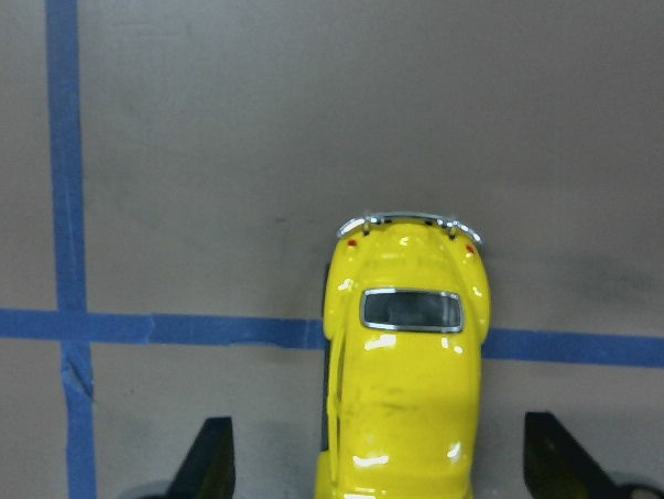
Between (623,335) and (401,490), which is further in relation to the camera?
(623,335)

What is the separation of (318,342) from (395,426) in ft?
0.139

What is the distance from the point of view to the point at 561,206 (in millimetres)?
155

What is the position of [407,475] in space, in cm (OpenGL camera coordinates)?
(2.0, -6.0, -13.6)

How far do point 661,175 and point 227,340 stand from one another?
5.65 inches

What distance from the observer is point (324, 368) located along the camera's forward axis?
0.536 ft

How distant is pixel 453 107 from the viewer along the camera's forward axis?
0.153m

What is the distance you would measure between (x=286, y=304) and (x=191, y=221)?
0.040 metres

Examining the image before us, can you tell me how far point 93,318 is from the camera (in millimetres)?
169

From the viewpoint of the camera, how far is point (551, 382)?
0.164 m

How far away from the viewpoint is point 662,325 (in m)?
0.159

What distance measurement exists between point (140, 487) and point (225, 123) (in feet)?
0.414

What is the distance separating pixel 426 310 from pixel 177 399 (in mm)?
91

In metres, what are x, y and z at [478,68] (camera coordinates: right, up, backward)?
(0.043, 0.054, -0.151)

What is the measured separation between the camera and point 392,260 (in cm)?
14.1

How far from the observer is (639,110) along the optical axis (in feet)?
0.492

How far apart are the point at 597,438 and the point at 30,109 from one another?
0.209 meters

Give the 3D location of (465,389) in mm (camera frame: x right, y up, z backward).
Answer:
(35, -37, -134)

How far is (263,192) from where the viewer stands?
160 millimetres

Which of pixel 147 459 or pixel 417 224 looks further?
pixel 147 459

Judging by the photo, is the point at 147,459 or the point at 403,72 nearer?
the point at 403,72
